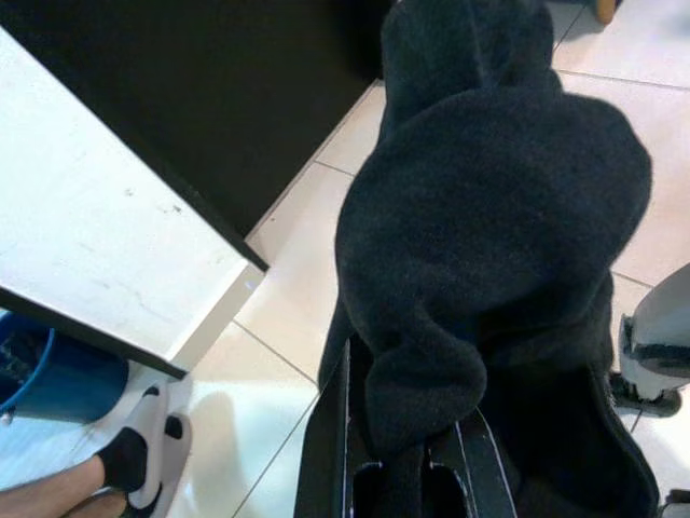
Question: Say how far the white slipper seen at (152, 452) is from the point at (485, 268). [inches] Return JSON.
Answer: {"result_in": 41.8}

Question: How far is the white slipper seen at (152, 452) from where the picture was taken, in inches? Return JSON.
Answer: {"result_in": 36.8}

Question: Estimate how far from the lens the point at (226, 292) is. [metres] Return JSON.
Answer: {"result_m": 1.123}

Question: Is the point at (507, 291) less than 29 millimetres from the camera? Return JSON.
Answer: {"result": false}

